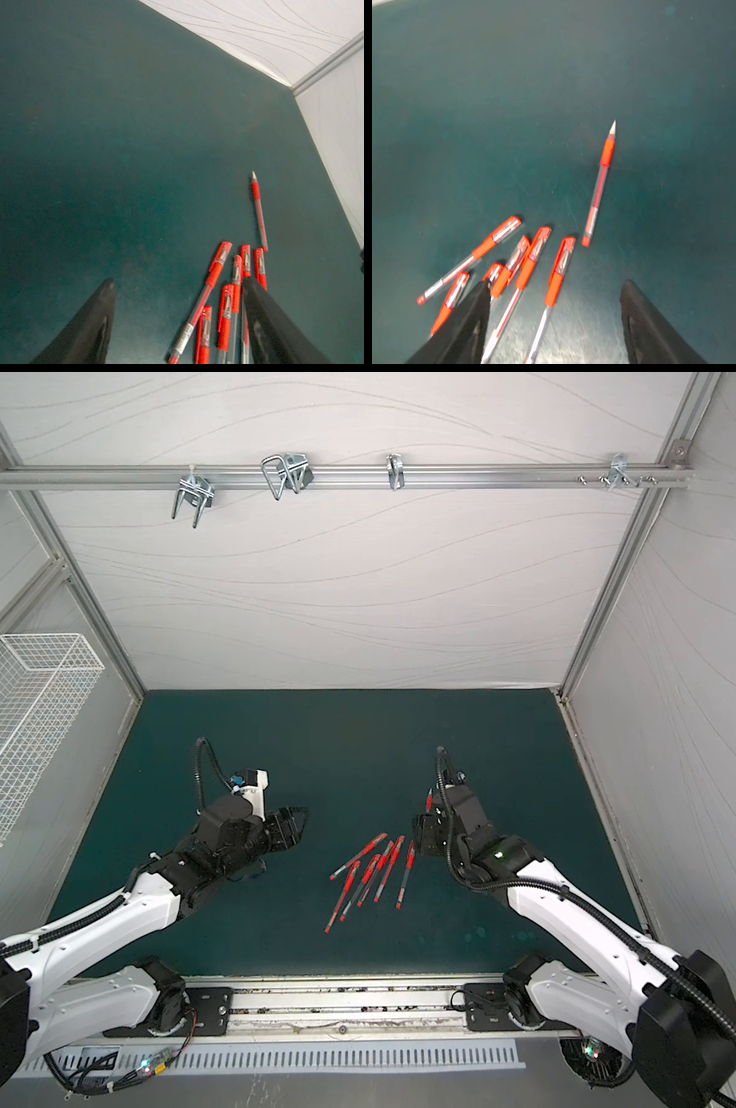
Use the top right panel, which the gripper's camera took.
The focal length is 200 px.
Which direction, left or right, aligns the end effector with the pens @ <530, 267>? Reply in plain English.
For alignment with the pens @ <530, 267>, the direction of travel is left.
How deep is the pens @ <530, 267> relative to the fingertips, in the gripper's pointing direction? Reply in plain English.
Depth-wise, along the approach, the pens @ <530, 267> lies in front of the fingers by 94mm.
